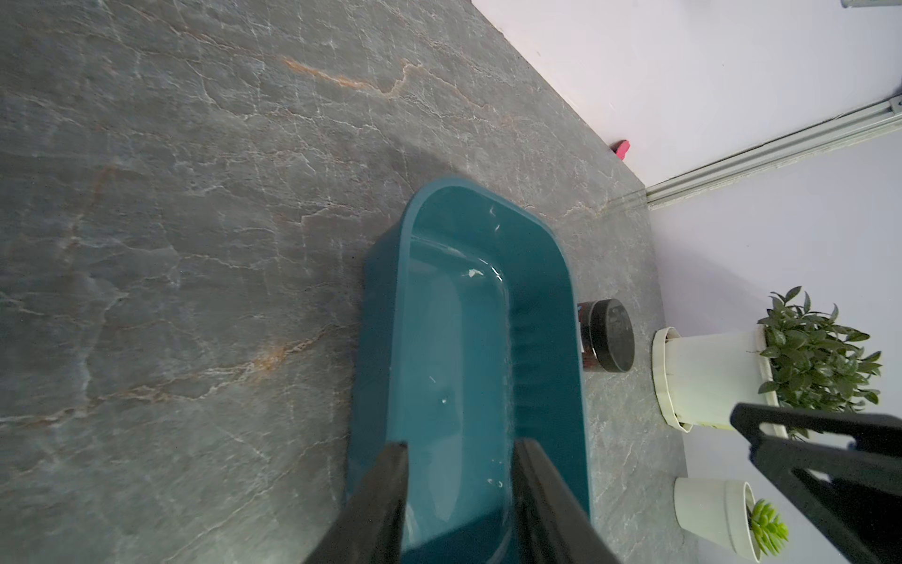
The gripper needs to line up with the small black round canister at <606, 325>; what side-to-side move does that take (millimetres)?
144 right
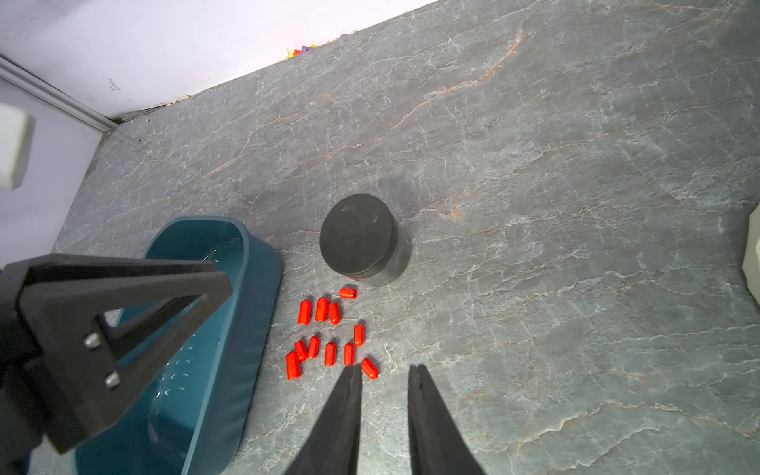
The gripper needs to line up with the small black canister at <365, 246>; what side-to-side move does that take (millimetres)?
15 left
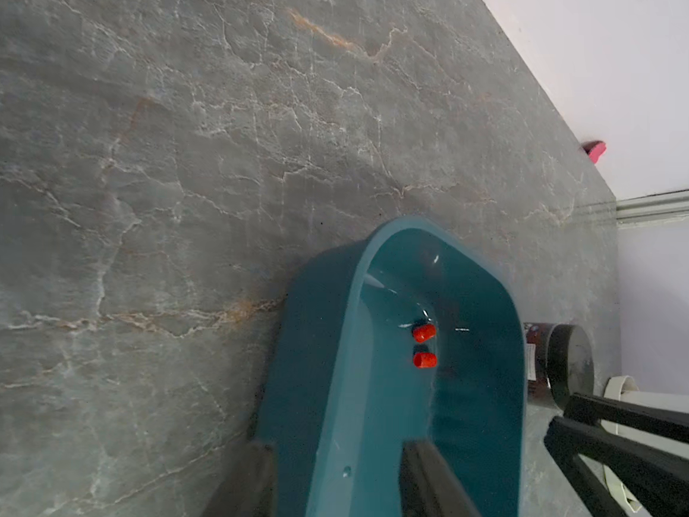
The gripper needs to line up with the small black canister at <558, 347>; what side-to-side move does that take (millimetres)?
189 right
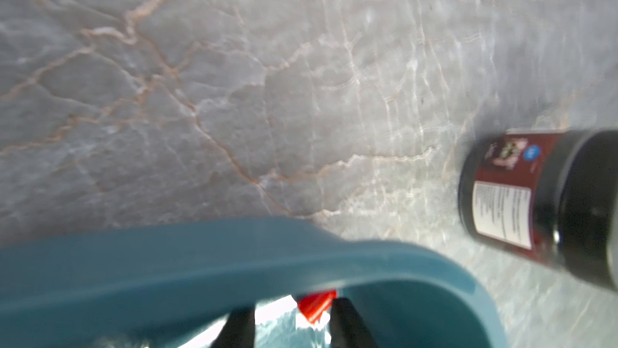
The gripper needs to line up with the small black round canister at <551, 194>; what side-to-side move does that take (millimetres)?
116 right
